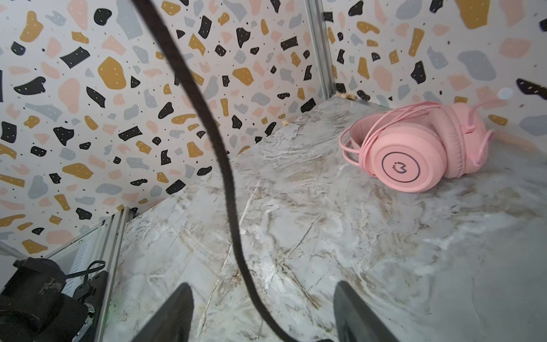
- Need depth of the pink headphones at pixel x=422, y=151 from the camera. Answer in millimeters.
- It's 302 mm away.
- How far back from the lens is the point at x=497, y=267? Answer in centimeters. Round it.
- 26 cm.
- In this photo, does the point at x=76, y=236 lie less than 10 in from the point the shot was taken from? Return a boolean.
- false
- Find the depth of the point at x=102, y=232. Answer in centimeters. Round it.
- I'd estimate 58 cm.
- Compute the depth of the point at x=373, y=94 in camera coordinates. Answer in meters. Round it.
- About 0.60 m from the camera.
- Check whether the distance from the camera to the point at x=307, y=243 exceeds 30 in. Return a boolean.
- false
